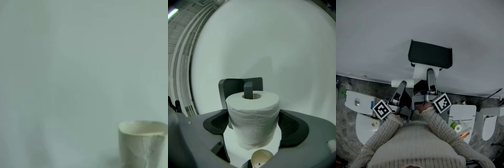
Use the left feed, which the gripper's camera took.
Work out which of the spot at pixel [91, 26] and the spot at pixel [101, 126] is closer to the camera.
Out of the spot at pixel [91, 26] and the spot at pixel [101, 126], closest to the camera is the spot at pixel [101, 126].
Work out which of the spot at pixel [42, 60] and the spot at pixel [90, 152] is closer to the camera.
Out of the spot at pixel [42, 60] and the spot at pixel [90, 152], closest to the camera is the spot at pixel [90, 152].
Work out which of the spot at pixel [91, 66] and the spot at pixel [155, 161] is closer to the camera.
Out of the spot at pixel [91, 66] and the spot at pixel [155, 161], closest to the camera is the spot at pixel [155, 161].
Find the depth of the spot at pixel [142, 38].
The spot at pixel [142, 38] lies at roughly 21.9 centimetres from the camera.
